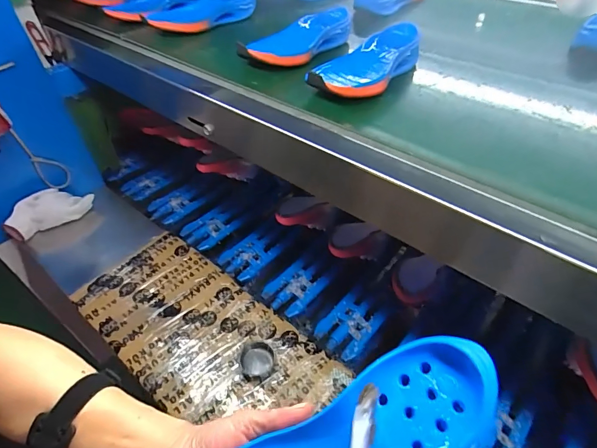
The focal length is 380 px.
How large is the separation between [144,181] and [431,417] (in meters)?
0.976

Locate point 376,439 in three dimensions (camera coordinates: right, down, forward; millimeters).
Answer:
(51, 140, 247)

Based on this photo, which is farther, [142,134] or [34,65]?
[142,134]

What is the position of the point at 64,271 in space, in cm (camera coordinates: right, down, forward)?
(-64.7, 13.2, 105.2)

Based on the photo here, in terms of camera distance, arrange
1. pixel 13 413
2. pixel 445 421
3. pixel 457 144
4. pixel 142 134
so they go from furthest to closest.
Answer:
pixel 142 134, pixel 457 144, pixel 13 413, pixel 445 421

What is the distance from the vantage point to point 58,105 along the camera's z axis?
83.8 centimetres

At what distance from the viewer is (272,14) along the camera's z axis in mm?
784

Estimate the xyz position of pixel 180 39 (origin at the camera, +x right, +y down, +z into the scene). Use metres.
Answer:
(-0.217, -0.340, 0.701)

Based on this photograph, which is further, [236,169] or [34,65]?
[236,169]

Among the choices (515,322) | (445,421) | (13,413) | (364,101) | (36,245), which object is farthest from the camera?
(36,245)

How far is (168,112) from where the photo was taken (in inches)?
25.04

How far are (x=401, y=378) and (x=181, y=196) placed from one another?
2.785 ft

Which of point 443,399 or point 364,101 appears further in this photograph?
point 364,101

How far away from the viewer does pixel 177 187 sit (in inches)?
40.65

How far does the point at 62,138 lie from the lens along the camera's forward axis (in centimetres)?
89.1

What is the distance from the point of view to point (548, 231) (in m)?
0.338

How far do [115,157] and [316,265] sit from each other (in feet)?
2.187

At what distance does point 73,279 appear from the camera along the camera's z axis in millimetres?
1069

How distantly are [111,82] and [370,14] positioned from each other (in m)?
0.527

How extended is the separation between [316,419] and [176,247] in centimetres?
64.7

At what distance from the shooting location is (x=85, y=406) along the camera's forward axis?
0.306m

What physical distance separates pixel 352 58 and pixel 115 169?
0.808m

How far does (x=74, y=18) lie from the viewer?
2.595 feet
